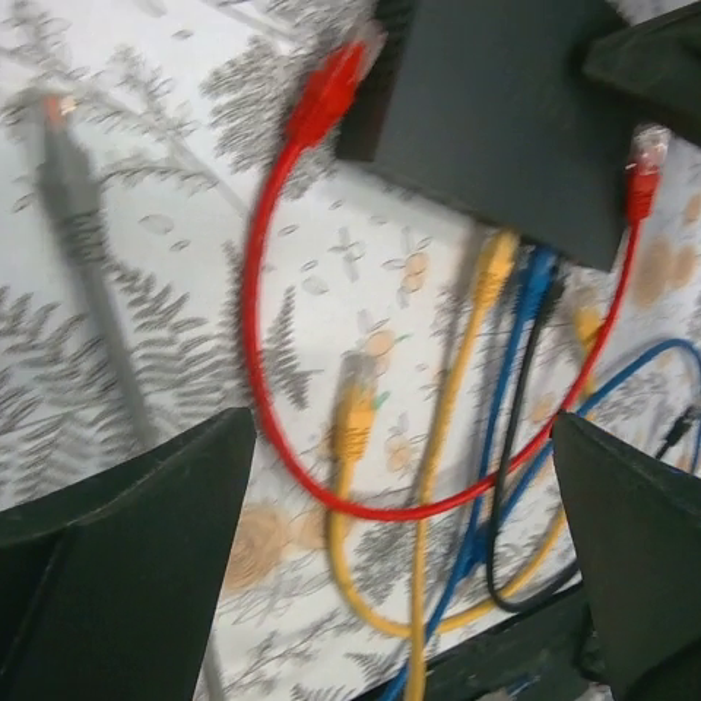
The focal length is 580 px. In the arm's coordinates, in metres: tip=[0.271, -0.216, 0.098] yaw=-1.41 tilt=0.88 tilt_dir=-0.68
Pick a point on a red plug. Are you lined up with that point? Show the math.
Red plug: at (332, 86)
Spot straight below the gripper: (263, 355)
Gap right in the image ≈ 0.023 m
Gap up in the image ≈ 0.086 m
Image right, in the arm's axes = (cos(yaw), sin(yaw)) = (cos(-1.41), sin(-1.41)) = (0.160, -0.987)
Image up, in the arm's axes = (-sin(yaw), cos(yaw)) = (0.987, 0.160)
Move = gap right × image right + gap up × image up = 0.023 × (0.160, -0.987) + 0.086 × (0.987, 0.160) = (0.089, -0.009) m
Target = tip + move = (0.271, -0.216) + (0.089, -0.009) = (0.360, -0.225) m
Distance to move = √(0.089² + (-0.009)²) = 0.089 m
Lined up (within 0.02 m)? 0.089 ≥ 0.02, so no
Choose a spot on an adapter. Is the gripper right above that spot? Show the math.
Adapter: at (478, 113)
Spot straight below the gripper: (263, 355)
Gap right in the image ≈ 0.076 m
Gap up in the image ≈ 0.080 m
Image right, in the arm's axes = (cos(yaw), sin(yaw)) = (cos(-1.41), sin(-1.41)) = (0.160, -0.987)
Image up, in the arm's axes = (-sin(yaw), cos(yaw)) = (0.987, 0.160)
Move = gap right × image right + gap up × image up = 0.076 × (0.160, -0.987) + 0.080 × (0.987, 0.160) = (0.091, -0.062) m
Target = tip + move = (0.271, -0.216) + (0.091, -0.062) = (0.362, -0.278) m
Distance to move = √(0.091² + (-0.062)²) = 0.110 m
Lined up (within 0.02 m)? 0.110 ≥ 0.02, so no
